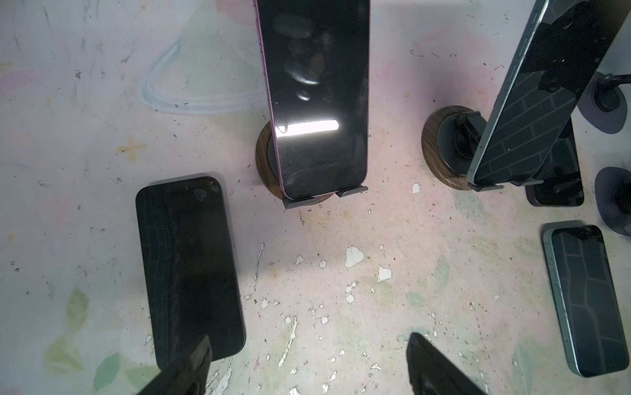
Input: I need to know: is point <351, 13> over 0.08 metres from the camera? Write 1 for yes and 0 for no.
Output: 1
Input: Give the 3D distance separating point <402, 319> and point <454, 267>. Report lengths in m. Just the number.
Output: 0.08
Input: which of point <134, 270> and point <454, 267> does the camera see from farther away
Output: point <454, 267>
